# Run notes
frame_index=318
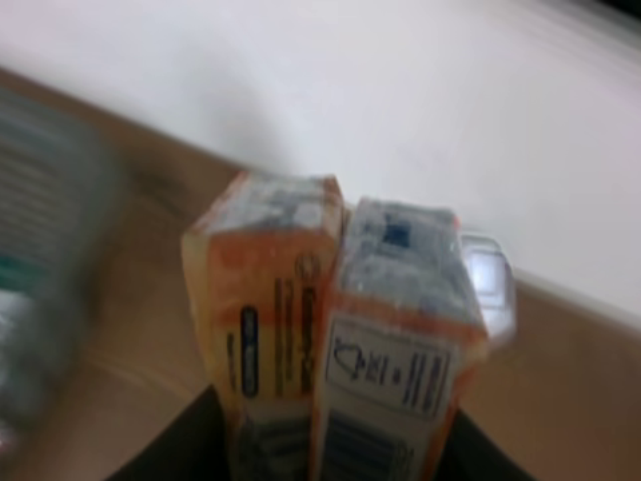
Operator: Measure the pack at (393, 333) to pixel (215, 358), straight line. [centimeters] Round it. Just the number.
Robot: 3
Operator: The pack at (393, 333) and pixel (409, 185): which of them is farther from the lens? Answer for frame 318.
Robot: pixel (409, 185)
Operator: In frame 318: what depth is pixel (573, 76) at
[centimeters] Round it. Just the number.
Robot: 45
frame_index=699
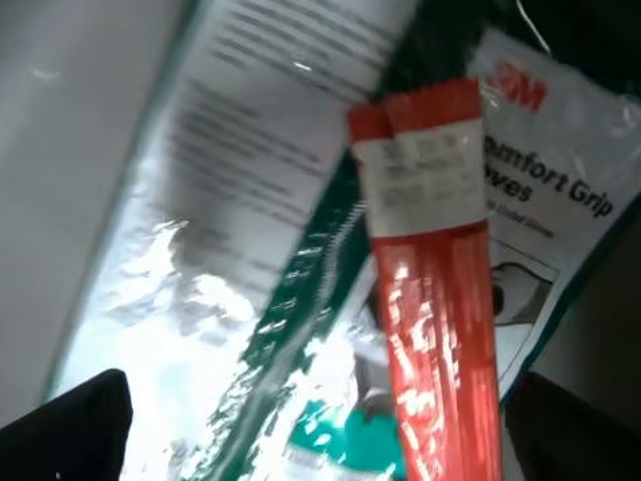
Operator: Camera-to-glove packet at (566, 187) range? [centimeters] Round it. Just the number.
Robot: 12
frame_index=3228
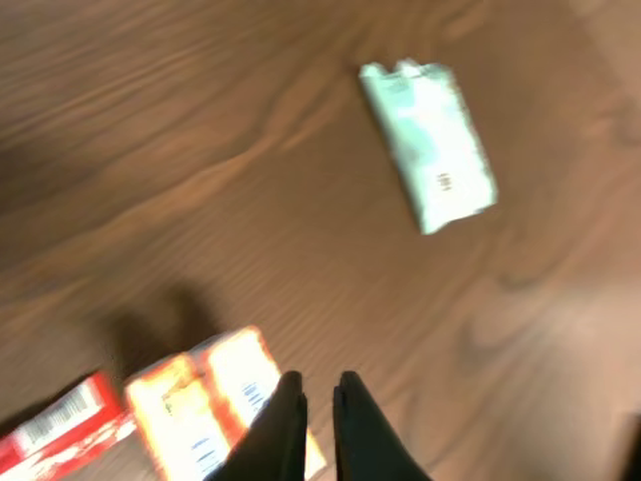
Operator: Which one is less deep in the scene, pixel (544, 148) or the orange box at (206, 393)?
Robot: orange box at (206, 393)
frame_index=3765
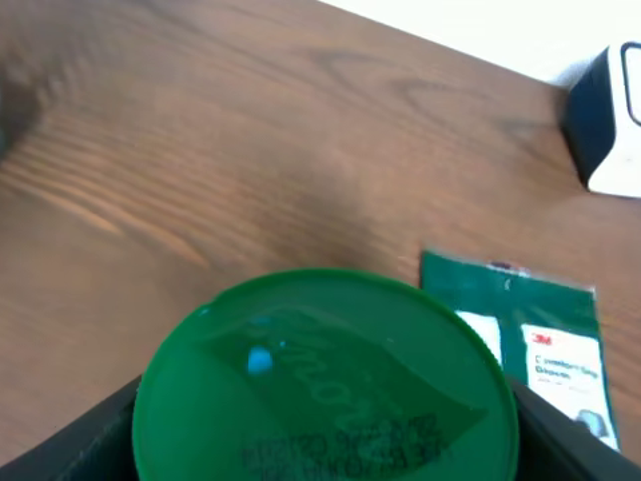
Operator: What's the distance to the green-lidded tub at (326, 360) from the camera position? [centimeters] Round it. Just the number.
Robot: 8
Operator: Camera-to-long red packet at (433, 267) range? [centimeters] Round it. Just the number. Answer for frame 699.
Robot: 11
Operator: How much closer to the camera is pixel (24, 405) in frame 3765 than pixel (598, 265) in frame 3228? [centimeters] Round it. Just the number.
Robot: 20
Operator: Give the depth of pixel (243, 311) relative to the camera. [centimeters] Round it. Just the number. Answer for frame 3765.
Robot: 9
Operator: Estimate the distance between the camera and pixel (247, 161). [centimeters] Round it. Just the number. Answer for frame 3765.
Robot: 34
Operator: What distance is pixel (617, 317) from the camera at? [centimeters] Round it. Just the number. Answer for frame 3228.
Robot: 42
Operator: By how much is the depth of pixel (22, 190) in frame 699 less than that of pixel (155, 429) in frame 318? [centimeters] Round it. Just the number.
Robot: 35
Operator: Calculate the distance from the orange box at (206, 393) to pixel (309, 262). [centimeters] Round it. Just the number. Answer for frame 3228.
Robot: 12
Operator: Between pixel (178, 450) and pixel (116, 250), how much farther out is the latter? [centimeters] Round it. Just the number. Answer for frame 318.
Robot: 51
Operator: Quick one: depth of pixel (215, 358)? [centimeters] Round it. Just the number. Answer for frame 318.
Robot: 7
